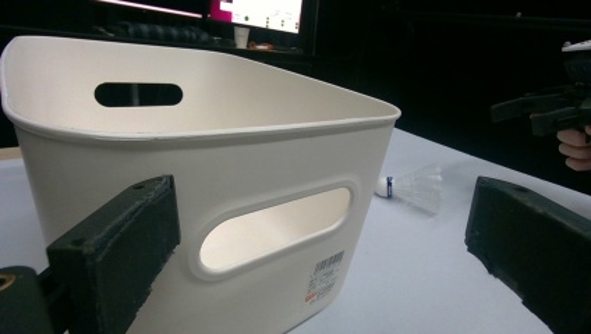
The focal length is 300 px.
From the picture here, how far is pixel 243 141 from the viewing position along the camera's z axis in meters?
0.112

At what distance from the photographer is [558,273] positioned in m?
0.062

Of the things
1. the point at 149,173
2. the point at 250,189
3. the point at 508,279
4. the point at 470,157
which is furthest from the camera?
the point at 470,157

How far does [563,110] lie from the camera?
33.6 centimetres

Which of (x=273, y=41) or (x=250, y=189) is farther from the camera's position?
(x=273, y=41)

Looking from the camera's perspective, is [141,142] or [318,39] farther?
[318,39]

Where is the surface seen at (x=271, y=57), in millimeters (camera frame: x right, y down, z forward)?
(-95, -426, 1172)

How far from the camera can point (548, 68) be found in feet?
2.567

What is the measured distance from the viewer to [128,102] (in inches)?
43.43

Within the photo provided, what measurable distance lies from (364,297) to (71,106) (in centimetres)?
31.5

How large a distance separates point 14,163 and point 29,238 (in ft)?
0.537

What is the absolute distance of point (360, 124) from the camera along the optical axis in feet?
0.484

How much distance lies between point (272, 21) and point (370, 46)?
44.0 cm

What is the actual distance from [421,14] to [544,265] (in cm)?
115.5

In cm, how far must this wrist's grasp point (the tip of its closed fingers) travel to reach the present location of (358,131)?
5.2

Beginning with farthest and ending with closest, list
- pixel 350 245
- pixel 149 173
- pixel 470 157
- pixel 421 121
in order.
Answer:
pixel 421 121, pixel 470 157, pixel 350 245, pixel 149 173

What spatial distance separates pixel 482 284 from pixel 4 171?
513 millimetres

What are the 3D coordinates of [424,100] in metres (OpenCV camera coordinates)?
(0.442, -0.228, 1.036)

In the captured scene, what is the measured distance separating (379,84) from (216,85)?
954mm

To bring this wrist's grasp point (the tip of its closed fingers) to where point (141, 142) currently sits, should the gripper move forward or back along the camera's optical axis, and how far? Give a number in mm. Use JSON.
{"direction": "back", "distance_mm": 22}

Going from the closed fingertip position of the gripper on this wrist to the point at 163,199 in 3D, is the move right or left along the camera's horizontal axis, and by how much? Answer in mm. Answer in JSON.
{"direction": "left", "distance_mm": 45}

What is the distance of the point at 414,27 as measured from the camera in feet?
3.433

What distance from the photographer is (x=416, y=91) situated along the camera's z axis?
41.64 inches

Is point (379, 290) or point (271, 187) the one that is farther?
point (379, 290)

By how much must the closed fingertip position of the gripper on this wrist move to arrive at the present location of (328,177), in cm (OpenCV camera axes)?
(0.7, -0.2, 4.1)

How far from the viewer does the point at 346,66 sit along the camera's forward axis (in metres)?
1.300

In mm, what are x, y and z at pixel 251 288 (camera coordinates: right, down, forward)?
(-23, 62, 155)
